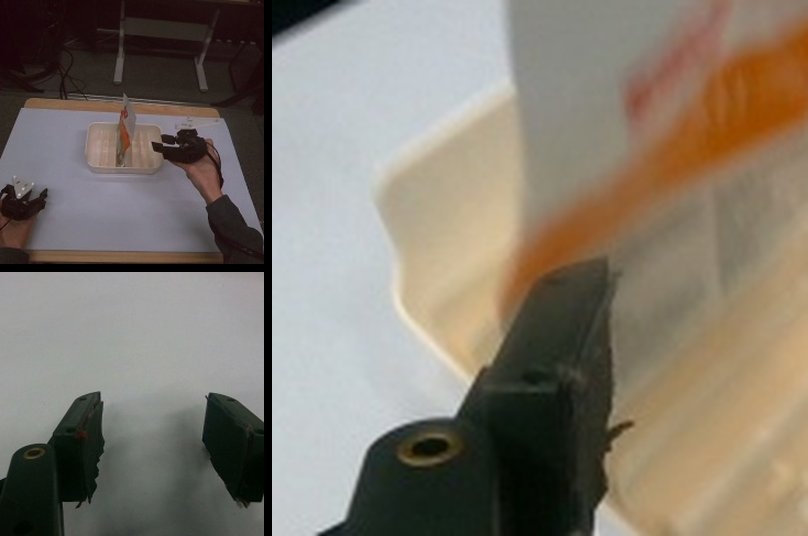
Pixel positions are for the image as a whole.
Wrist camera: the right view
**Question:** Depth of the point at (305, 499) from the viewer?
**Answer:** approx. 32.0 cm

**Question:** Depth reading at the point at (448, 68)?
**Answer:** approx. 49.5 cm

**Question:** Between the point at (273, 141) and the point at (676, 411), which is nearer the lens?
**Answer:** the point at (676, 411)

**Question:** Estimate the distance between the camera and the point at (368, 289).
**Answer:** approx. 39.0 cm

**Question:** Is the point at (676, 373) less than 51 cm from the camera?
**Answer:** yep

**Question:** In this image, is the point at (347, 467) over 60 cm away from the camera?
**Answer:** nope

